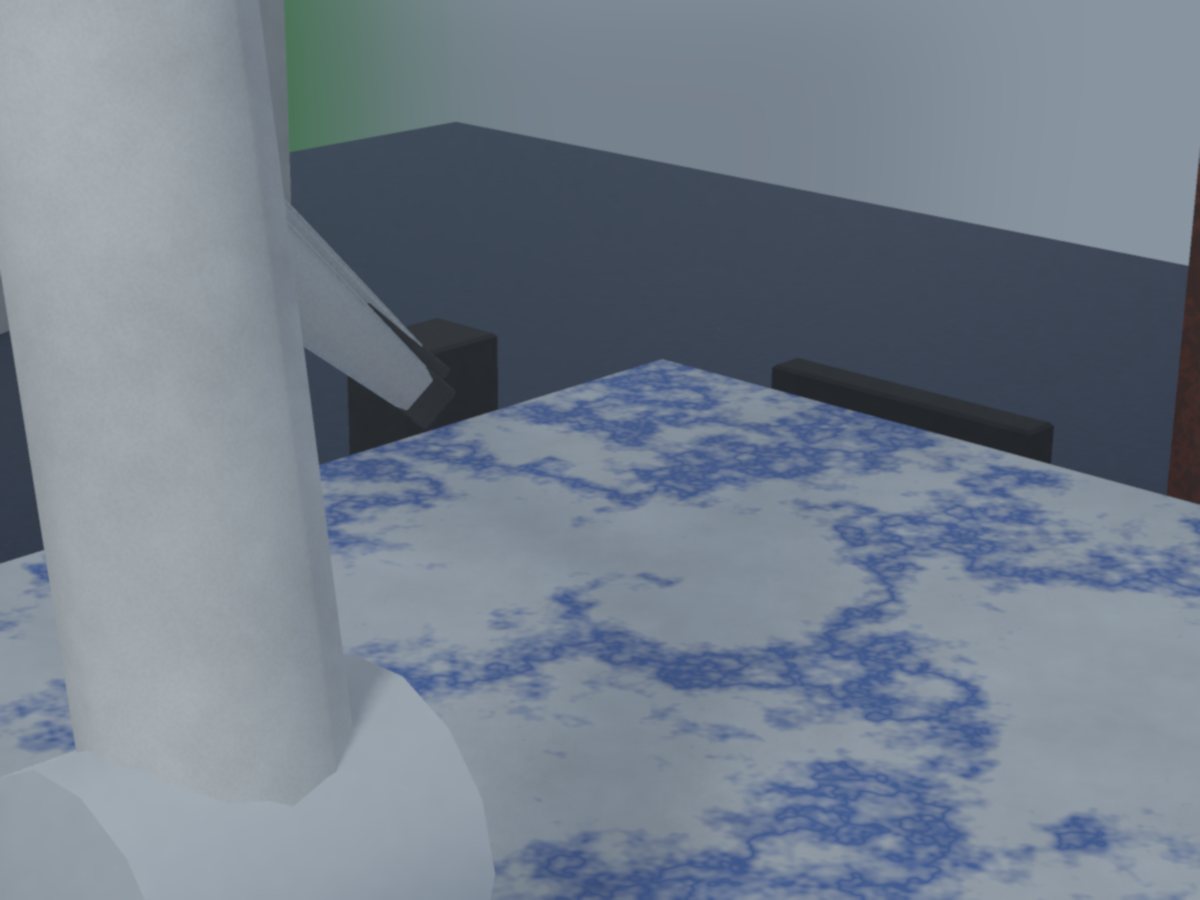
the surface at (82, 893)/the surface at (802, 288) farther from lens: The surface at (802, 288).
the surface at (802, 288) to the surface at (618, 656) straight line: 154.2 in.
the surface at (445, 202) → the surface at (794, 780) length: 189.2 in.
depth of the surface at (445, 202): 221.2 in.
